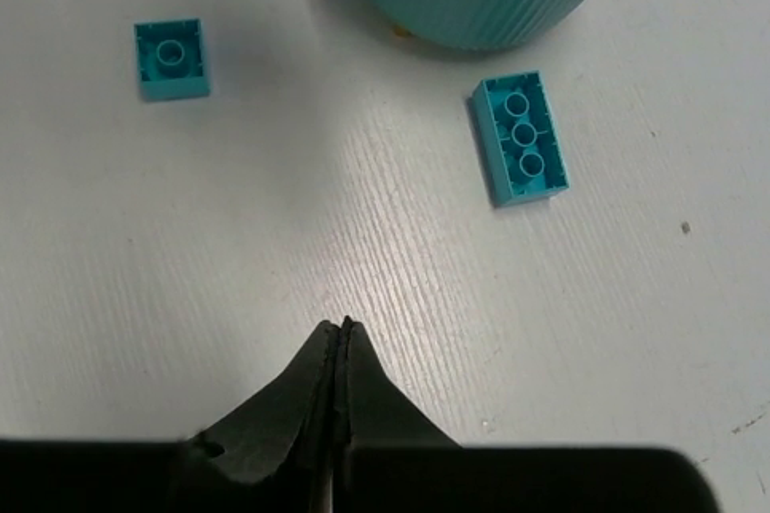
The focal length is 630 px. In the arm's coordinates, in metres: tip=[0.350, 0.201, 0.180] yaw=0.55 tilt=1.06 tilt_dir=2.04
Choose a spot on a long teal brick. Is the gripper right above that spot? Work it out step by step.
Long teal brick: pixel (518, 139)
Where the gripper would land: (305, 355)
Error right in the picture ≈ 0.109 m
Error up in the picture ≈ 0.114 m
Picture right, in the arm's axes = (cos(yaw), sin(yaw)) = (cos(0.55), sin(0.55)) = (0.853, 0.523)
Picture up, in the arm's axes = (-sin(yaw), cos(yaw)) = (-0.523, 0.853)
Move = error right × picture right + error up × picture up = 0.109 × (0.853, 0.523) + 0.114 × (-0.523, 0.853) = (0.033, 0.154) m
Goal = tip + move = (0.350, 0.201) + (0.033, 0.154) = (0.383, 0.355) m
Distance to move = √(0.033² + 0.154²) = 0.157 m
Lined up (within 0.02 m)? 0.157 ≥ 0.02, so no
